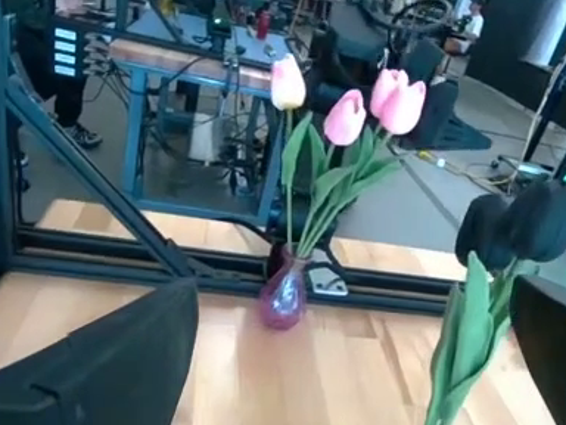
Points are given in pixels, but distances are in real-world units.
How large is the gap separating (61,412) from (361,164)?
1.369 feet

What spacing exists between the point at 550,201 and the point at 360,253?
592mm

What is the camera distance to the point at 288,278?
58.2 centimetres

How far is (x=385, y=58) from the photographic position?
45.0cm

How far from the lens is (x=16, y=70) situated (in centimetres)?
50.9

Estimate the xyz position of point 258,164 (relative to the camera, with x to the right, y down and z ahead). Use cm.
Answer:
(-12.6, -25.6, 257.0)

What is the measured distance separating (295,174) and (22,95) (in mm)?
300

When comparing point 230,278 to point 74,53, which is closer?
point 230,278

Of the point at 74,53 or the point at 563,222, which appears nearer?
the point at 563,222

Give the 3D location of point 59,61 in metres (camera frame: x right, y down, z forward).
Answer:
(-0.837, -0.568, 1.833)

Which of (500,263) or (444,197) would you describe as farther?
(444,197)

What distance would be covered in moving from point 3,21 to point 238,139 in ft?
7.632

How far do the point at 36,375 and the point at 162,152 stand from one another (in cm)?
287.2

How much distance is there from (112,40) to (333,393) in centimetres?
172.4

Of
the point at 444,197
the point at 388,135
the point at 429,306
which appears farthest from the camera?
the point at 444,197

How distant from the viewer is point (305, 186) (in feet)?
1.811

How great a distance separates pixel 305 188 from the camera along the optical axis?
0.553 m

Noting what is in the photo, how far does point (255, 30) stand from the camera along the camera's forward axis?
2.487 meters

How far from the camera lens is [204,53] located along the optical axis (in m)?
1.848

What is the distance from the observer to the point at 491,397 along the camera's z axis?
578 millimetres

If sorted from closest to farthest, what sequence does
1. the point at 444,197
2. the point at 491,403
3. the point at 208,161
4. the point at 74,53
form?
the point at 491,403 → the point at 74,53 → the point at 208,161 → the point at 444,197

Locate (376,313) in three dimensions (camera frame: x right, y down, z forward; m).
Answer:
(0.136, 0.146, 0.682)

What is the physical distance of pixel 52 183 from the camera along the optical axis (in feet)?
7.214
